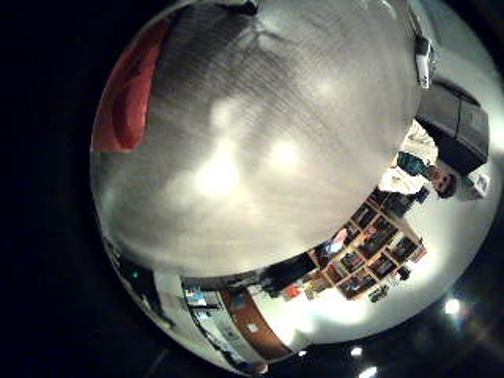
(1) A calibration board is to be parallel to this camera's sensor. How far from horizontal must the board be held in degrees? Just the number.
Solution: 42
